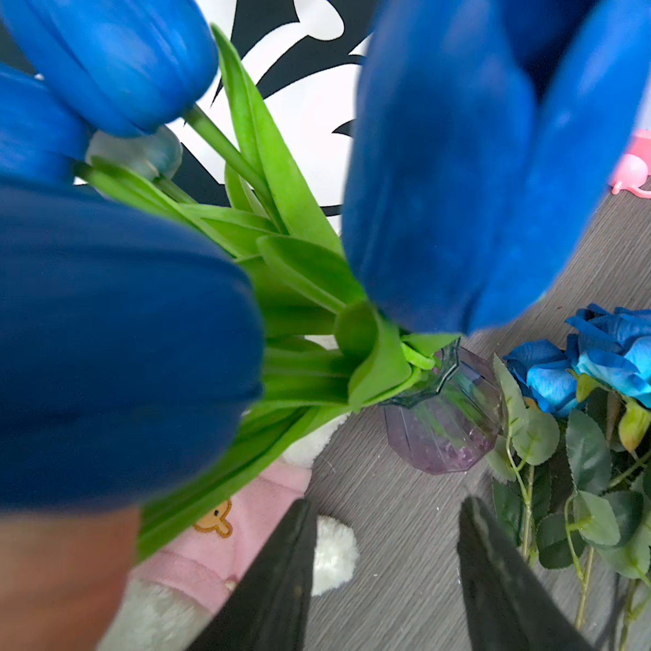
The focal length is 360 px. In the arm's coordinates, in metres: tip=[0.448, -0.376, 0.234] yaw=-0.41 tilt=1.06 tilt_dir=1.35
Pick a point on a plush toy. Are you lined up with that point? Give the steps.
Plush toy: at (180, 586)
Going straight down, the gripper lands at: (475, 543)
Offset right in the picture ≈ -0.186 m
Offset up in the picture ≈ -0.023 m
Picture right, in the arm's axes = (cos(yaw), sin(yaw)) = (cos(-0.41), sin(-0.41)) = (0.917, -0.399)
Picture up, in the arm's axes = (-sin(yaw), cos(yaw)) = (0.399, 0.917)
Move = offset right × picture right + offset up × picture up = -0.186 × (0.917, -0.399) + (-0.023) × (0.399, 0.917) = (-0.180, 0.053) m
New position = tip + move = (0.448, -0.376) + (-0.180, 0.053) = (0.268, -0.323) m
Length of the move = √((-0.180)² + 0.053²) = 0.188 m
Lined up (within 0.02 m)? 0.188 ≥ 0.02, so no
